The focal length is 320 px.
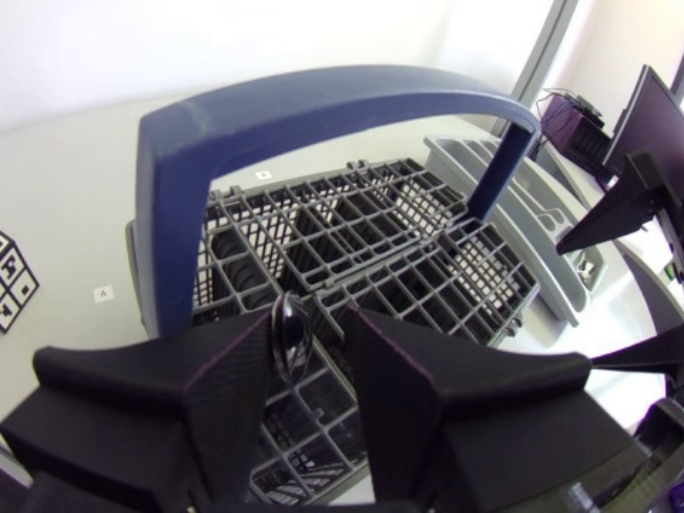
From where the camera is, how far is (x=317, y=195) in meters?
0.185

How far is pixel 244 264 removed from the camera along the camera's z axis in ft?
0.465

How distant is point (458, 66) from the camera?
844mm

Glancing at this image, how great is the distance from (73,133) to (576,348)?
30.45 inches

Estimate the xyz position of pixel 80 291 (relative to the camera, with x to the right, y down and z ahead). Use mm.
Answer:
(-218, 35, 206)

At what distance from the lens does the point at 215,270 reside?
13.5 cm

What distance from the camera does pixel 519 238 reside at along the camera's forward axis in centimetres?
38.3

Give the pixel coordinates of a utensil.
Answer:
(289, 338)

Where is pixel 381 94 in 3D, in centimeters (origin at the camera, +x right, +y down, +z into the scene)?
(0.9, -3.5, 6.3)

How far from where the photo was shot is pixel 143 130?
4.5 cm

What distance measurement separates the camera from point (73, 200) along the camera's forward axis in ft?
0.846

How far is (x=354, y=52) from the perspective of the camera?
62.0 centimetres

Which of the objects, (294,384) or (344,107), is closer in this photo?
(344,107)

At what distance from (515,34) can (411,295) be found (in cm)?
124.9

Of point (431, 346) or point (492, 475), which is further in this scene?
point (431, 346)

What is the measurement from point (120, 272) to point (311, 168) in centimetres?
27.1

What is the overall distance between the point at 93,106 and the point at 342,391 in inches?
22.59

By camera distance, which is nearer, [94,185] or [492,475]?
[492,475]
